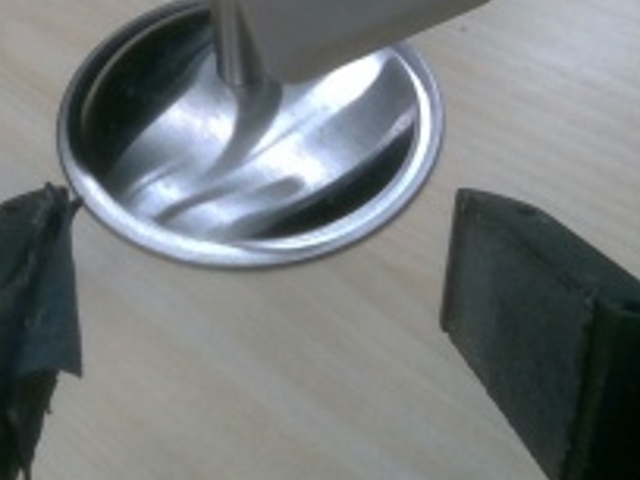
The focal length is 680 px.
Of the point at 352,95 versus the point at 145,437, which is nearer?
the point at 145,437

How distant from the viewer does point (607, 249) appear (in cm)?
24.3

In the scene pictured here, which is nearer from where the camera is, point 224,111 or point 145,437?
point 145,437

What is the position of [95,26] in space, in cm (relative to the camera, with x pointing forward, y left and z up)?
(29.2, 10.1, 9.7)

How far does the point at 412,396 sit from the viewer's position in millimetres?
209

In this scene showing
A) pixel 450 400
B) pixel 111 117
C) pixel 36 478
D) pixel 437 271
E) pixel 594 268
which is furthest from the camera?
pixel 111 117

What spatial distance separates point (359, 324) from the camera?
22.0 cm

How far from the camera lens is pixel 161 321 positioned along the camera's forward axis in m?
0.215

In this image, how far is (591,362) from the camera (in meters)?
0.077

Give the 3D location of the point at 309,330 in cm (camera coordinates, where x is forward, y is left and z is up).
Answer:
(21.8, 0.4, -2.8)

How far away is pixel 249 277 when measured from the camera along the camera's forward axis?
226mm

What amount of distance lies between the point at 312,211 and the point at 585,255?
158 millimetres

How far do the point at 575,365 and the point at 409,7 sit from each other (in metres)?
0.093

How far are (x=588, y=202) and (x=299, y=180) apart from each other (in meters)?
0.098

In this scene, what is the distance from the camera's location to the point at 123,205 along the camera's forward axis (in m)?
0.235

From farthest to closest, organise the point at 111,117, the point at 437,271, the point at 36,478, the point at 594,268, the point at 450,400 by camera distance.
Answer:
1. the point at 111,117
2. the point at 437,271
3. the point at 450,400
4. the point at 36,478
5. the point at 594,268

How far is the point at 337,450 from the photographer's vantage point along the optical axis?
199 mm

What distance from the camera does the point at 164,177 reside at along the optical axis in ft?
0.795

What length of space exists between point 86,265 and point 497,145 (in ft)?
0.508

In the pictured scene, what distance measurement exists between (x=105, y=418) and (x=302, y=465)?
0.058 meters

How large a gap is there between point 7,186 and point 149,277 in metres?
0.070

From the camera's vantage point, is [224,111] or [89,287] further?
[224,111]

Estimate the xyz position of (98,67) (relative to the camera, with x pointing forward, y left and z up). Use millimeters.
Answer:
(269, 92, 72)
